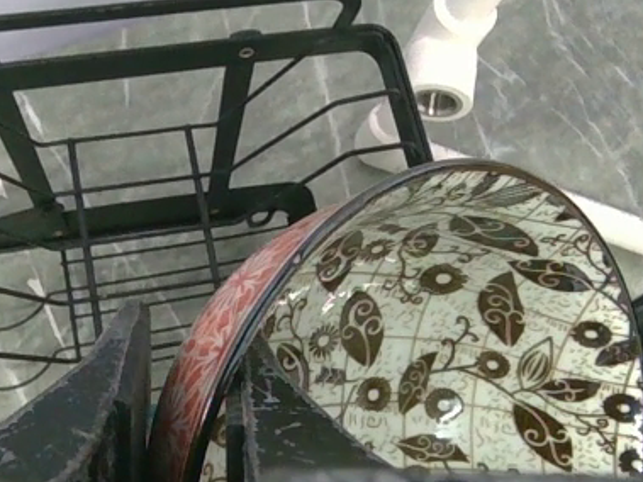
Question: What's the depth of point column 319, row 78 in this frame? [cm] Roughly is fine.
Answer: The camera is 56 cm from point column 319, row 78.

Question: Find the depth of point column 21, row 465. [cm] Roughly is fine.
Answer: About 7 cm from the camera.

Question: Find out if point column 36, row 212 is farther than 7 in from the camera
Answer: Yes.

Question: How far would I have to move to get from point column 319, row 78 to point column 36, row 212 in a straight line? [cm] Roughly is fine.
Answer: About 26 cm, straight-line.

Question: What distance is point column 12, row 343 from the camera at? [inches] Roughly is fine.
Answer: Approximately 18 in.

